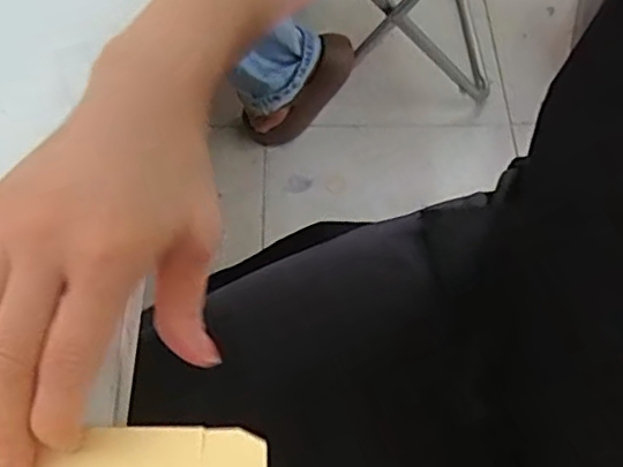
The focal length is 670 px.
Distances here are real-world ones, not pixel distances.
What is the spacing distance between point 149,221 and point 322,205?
35.21 inches

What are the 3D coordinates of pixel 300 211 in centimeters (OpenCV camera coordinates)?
(-2.0, -3.8, 113.2)

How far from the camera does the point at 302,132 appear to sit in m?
1.180

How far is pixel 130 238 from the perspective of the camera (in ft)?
0.753

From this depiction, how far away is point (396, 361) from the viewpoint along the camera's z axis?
0.415m

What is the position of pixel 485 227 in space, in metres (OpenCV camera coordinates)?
(0.116, -0.004, 0.461)

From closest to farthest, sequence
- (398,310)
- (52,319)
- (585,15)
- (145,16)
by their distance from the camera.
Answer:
(52,319), (145,16), (398,310), (585,15)

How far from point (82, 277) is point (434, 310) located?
26.0 centimetres

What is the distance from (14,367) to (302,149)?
98.3cm

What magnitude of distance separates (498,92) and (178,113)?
1.090m

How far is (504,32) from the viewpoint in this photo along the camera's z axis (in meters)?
1.394

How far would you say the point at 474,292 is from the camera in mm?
427

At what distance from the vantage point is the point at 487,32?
1401mm

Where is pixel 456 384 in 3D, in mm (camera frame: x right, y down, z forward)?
(84, 88, 402)

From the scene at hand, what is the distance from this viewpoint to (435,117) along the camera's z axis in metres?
1.249

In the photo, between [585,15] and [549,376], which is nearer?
[549,376]

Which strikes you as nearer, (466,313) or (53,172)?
(53,172)

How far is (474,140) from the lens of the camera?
120.0cm

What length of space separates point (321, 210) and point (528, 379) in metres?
0.748

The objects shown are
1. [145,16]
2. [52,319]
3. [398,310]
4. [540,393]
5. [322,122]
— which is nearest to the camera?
[52,319]

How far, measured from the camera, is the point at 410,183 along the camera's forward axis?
1139 millimetres

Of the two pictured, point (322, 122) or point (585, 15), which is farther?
point (585, 15)

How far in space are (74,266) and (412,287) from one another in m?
0.266
